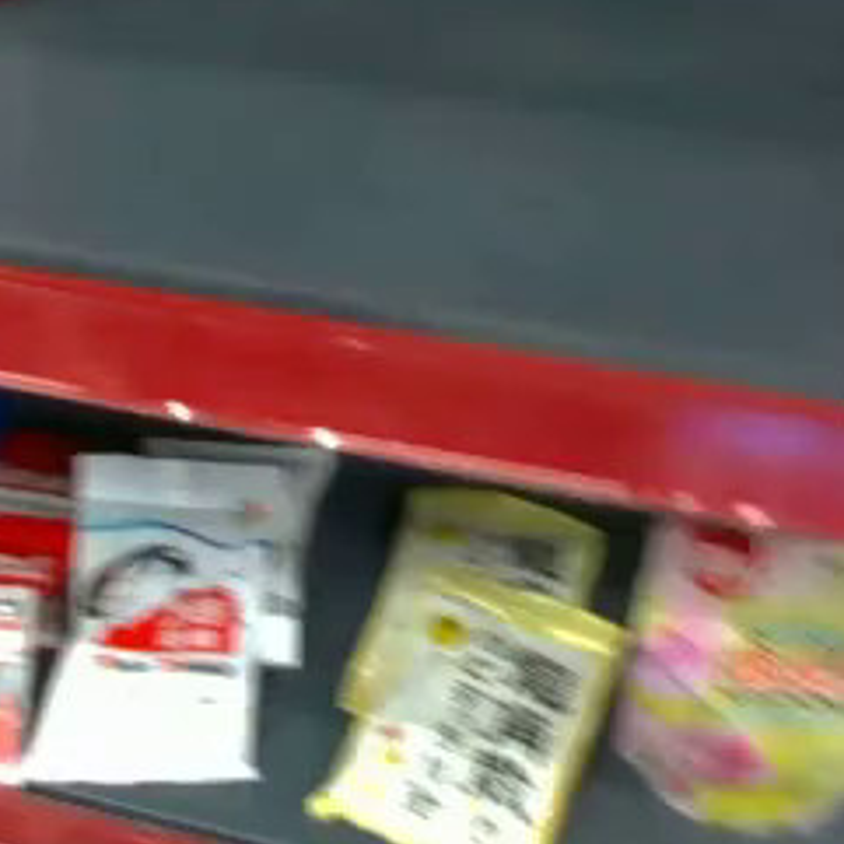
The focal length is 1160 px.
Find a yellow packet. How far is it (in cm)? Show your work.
Location: (457, 765)
Edge pixels: (383, 698), (580, 769)
Apparent span = sqrt((580 - 383)^2 + (769 - 698)^2) = 209 px
Physical span: about 12.3 cm
Distance from the camera = focal length * physical span / apparent span = 1160 * 12.3 / 209 = 68.3 cm
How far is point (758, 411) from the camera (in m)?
0.325
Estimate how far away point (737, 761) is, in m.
0.634
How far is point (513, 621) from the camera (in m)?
0.745
